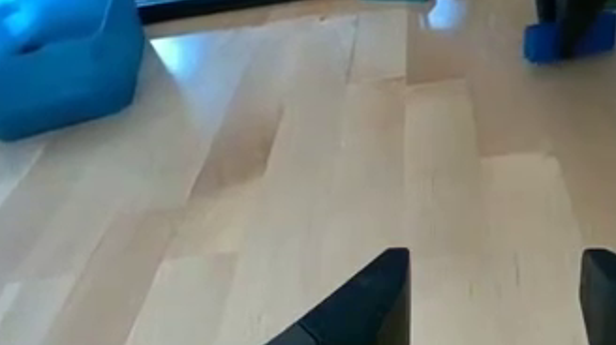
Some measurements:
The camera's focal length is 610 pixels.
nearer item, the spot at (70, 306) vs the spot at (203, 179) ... The spot at (70, 306).
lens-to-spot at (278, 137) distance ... 441 mm.
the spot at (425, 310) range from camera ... 285 mm.
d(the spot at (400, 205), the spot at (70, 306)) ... 188 mm.
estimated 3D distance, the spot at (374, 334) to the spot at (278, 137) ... 373 mm.
